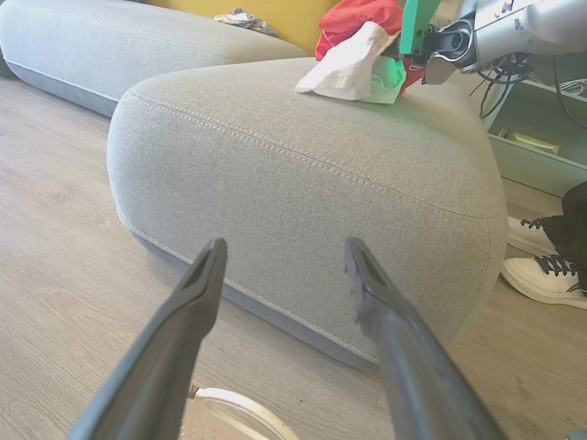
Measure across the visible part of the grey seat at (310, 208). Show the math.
True size ≈ 53.9 cm
Opposite edges: (108, 170), (506, 245)
Apparent size = sqrt((506 - 108)^2 + (245 - 170)^2) = 405 px
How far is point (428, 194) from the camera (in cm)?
30.8
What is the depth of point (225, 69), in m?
0.484
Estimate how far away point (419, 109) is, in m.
0.472
